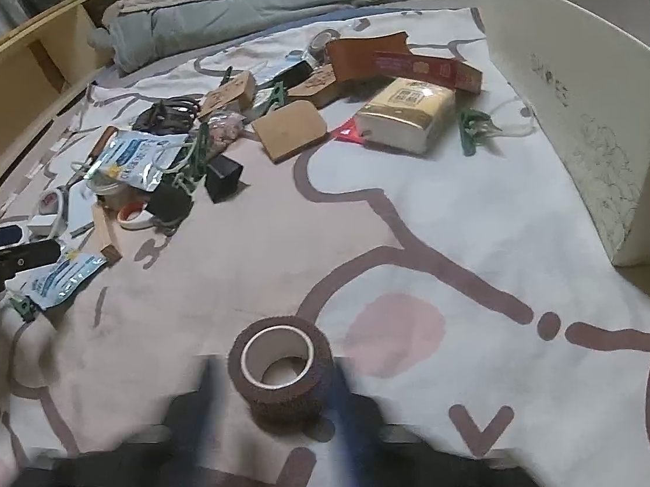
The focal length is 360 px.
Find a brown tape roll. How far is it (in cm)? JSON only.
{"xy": [276, 338], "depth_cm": 15.0}
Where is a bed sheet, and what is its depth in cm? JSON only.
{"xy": [470, 293], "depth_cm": 15.0}
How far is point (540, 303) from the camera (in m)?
0.13
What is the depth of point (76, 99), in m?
0.83
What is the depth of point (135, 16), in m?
0.70
